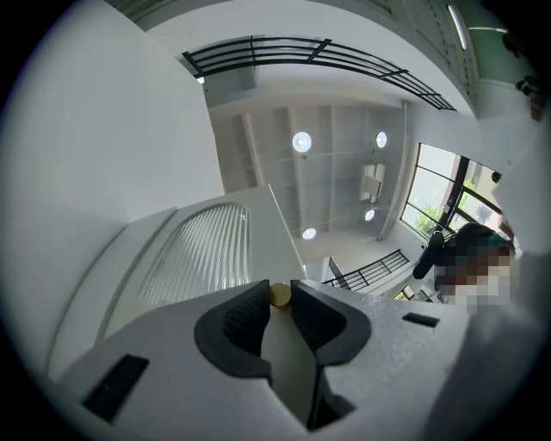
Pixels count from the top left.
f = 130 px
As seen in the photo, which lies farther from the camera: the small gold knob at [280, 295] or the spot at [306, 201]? The spot at [306, 201].
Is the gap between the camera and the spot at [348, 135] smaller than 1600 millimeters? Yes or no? No.
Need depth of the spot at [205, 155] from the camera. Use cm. Around 123.0 centimeters.
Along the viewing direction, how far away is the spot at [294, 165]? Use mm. Around 4319 millimeters.
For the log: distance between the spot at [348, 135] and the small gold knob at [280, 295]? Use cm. Around 538.7 centimeters.
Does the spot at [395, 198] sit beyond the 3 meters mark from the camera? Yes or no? Yes.
